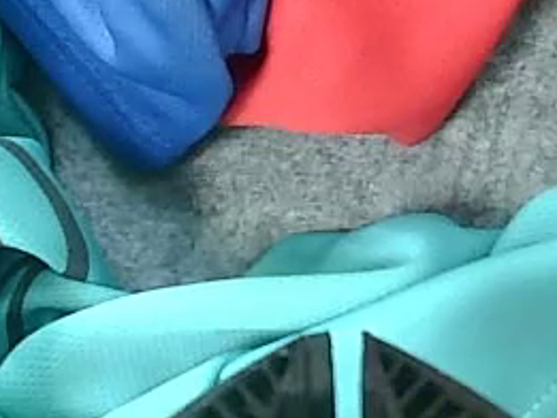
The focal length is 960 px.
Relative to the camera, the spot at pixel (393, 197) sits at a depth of 0.210 meters.
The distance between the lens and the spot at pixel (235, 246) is 0.219 meters.
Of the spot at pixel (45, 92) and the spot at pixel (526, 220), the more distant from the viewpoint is the spot at pixel (45, 92).
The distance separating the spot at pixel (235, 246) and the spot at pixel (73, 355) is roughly 0.048 meters.
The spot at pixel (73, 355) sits 0.185 meters from the camera.
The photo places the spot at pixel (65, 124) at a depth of 0.232 meters.
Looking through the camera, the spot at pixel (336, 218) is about 0.213 meters away.
